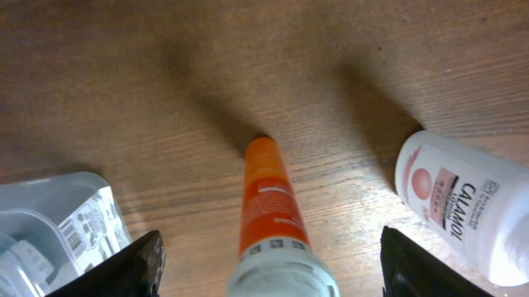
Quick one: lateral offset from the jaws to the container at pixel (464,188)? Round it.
11 centimeters right
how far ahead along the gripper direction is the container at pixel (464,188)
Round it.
~5 centimeters
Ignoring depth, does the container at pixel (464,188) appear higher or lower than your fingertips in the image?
Higher
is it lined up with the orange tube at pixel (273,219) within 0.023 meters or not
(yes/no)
Yes
